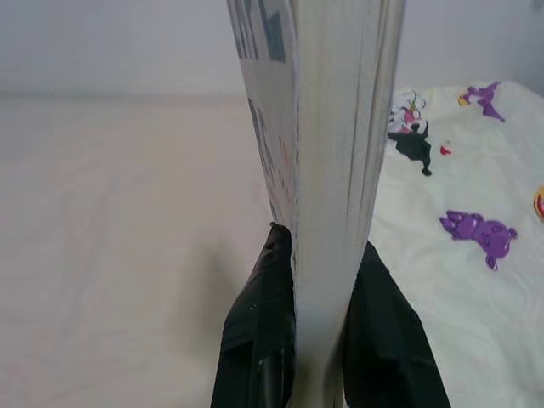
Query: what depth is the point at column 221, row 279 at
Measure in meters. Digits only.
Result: 0.481
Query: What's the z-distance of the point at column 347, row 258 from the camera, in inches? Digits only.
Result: 2.5
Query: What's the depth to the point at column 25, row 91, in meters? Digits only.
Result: 0.833
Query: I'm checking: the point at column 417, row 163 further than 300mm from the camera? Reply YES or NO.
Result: YES
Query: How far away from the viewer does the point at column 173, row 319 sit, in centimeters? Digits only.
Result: 43.8
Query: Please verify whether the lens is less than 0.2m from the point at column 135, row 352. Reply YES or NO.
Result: NO
